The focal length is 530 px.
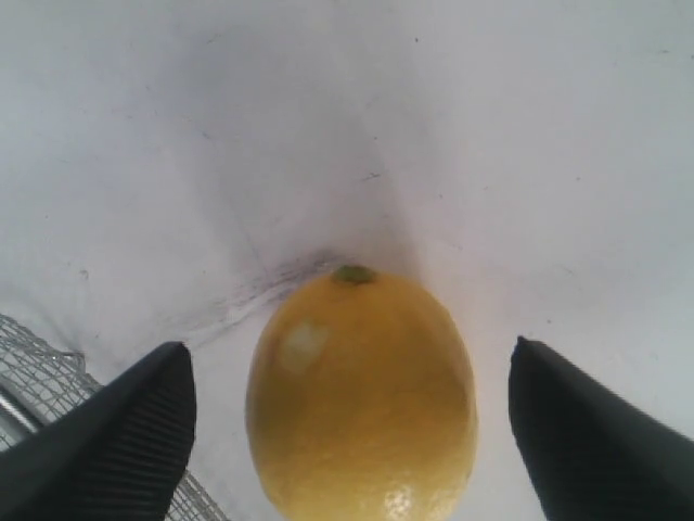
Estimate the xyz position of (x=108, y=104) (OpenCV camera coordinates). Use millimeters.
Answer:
(-76, -42, 173)

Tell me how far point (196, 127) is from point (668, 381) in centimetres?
14.8

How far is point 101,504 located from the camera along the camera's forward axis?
0.08 meters

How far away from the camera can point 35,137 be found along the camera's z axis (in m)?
0.18

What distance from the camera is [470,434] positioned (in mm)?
114

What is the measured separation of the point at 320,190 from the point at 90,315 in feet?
0.33

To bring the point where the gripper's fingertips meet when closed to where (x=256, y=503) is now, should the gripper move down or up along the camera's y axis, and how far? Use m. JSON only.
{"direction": "down", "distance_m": 0.060}

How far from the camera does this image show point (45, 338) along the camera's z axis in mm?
199

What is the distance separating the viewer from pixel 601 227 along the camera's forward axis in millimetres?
134

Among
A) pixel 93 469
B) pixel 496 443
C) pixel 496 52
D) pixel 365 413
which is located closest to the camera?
pixel 93 469

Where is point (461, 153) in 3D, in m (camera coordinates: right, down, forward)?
(0.031, -0.022, 0.141)

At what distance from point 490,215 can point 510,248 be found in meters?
0.01

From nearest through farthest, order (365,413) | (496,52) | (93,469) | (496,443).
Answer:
1. (93,469)
2. (365,413)
3. (496,52)
4. (496,443)

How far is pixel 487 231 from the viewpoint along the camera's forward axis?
14.3cm

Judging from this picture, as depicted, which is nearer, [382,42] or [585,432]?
[585,432]

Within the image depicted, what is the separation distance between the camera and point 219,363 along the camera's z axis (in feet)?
0.58

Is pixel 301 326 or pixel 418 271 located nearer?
pixel 301 326

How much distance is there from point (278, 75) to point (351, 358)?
87mm

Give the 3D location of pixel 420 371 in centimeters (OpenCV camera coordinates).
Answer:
(1.5, 2.7, 10.7)

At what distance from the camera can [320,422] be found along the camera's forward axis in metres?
0.11

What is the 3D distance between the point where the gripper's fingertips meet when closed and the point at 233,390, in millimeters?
74

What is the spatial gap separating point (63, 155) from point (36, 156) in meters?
0.01

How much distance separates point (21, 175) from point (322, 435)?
5.95 inches

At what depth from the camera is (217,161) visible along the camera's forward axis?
0.16m

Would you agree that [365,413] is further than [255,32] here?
No

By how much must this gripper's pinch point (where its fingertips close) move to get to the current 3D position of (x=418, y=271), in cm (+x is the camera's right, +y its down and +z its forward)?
(1.9, -2.2, 3.1)

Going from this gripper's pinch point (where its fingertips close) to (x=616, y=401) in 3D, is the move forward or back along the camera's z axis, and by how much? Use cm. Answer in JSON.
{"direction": "back", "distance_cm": 3.0}
